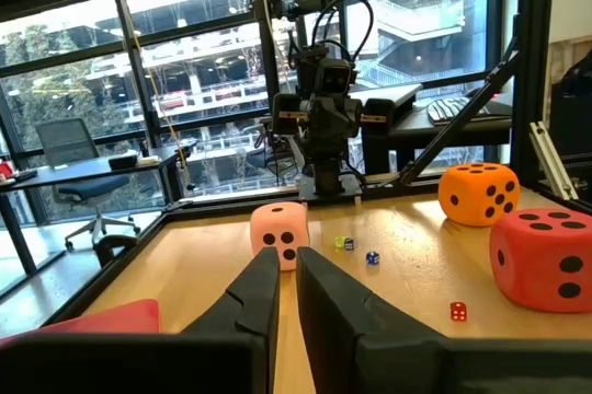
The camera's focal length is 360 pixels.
1. distance gripper fingertips→the red die at (x=544, y=239)? Roughly is fine.
Measured from the fingertips, the red die at (x=544, y=239) is 0.31 m away.
2. Along the tool's pointing axis, how far past the tip is the pale pink die at (x=279, y=219)? Roughly is fine.
The forward distance from the fingertips along the gripper's axis to the pale pink die at (x=279, y=219) is 0.30 m.
